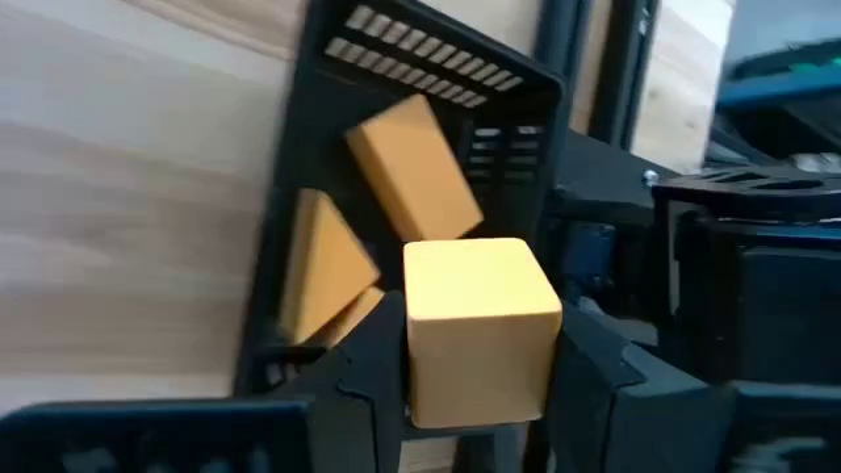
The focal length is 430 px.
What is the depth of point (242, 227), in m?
0.177
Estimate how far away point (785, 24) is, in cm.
180.7
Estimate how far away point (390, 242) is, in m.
0.207
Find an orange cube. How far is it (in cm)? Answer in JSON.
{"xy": [476, 315], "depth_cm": 7.9}
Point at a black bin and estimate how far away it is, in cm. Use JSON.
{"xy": [393, 79], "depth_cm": 19.3}
